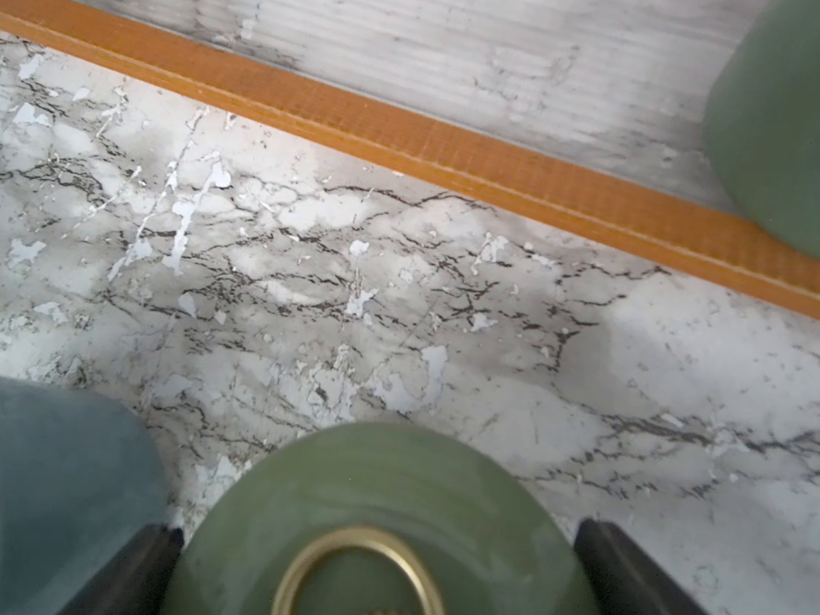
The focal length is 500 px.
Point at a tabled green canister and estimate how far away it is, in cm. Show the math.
Location: (374, 486)
Edge pixels: (175, 572), (585, 572)
Size in pixels = 585 - 175 = 410 px
Actual size: about 6.8 cm
Depth = focal length * actual size / size in pixels = 500 * 6.8 / 410 = 8.3 cm
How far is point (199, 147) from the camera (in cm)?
20.0
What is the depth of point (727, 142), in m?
0.146
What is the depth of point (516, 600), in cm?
7.2
